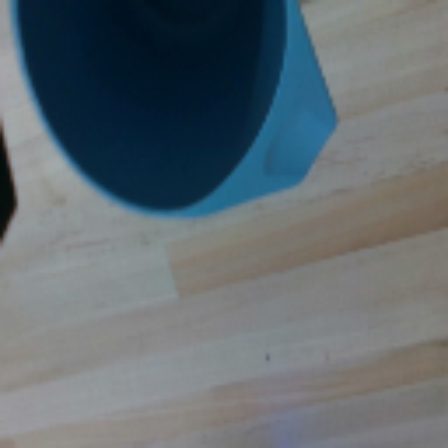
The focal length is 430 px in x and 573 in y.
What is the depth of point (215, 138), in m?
0.16
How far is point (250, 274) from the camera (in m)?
0.28
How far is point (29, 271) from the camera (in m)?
0.28
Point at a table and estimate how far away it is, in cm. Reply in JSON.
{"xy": [264, 334], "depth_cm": 30.6}
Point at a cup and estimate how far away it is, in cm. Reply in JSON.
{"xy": [159, 96], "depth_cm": 17.8}
